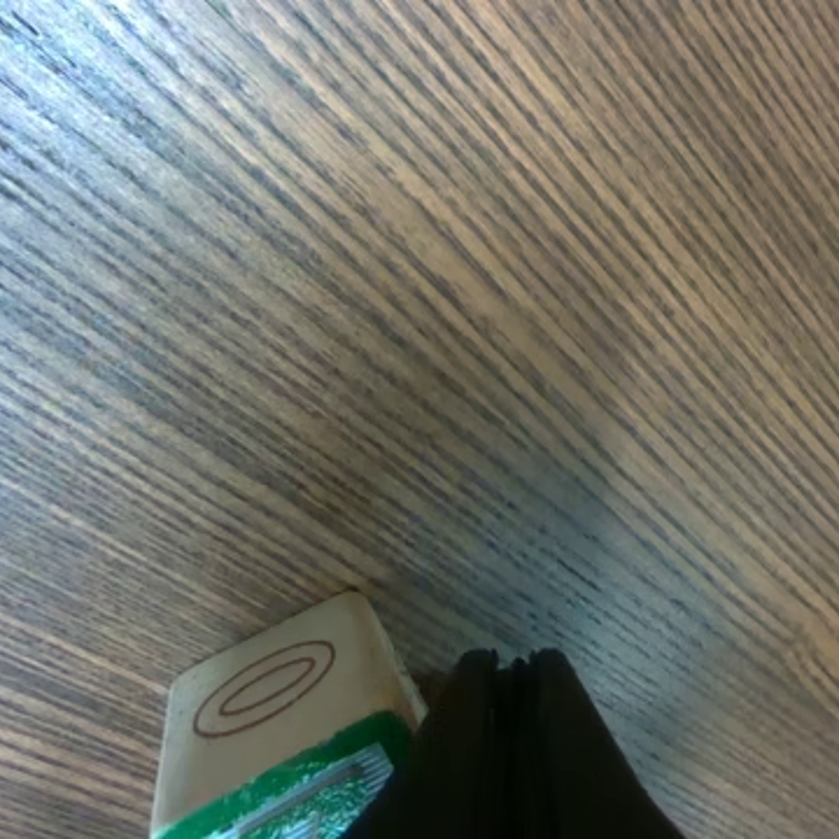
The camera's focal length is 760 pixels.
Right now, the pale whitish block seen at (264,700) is 3 centimetres from the gripper tips.
